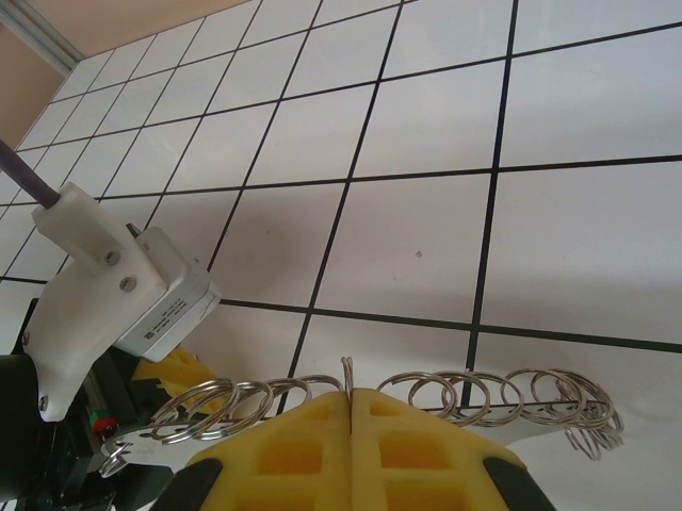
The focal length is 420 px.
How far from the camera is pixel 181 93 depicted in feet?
1.594

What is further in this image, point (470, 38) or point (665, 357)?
point (470, 38)

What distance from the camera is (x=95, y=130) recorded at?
0.542 metres

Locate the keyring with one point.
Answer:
(350, 373)

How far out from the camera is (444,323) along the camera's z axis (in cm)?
22.1

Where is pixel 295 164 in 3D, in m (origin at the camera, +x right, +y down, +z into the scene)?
(-0.036, -0.076, 0.335)

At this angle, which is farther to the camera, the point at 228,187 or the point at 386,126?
the point at 228,187

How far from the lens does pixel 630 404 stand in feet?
0.562

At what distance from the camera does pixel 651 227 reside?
0.200 meters

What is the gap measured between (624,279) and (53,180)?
60.1cm

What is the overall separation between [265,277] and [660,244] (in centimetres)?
22.3

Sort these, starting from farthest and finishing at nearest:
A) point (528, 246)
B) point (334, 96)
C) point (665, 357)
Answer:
point (334, 96) → point (528, 246) → point (665, 357)

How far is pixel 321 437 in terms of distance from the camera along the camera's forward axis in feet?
0.232

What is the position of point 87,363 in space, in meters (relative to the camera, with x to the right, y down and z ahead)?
(-0.094, 0.039, 0.155)

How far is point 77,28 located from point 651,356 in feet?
2.932

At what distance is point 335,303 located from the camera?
25.6cm

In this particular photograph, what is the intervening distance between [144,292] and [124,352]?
7.0cm

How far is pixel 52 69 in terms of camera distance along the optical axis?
74.4cm
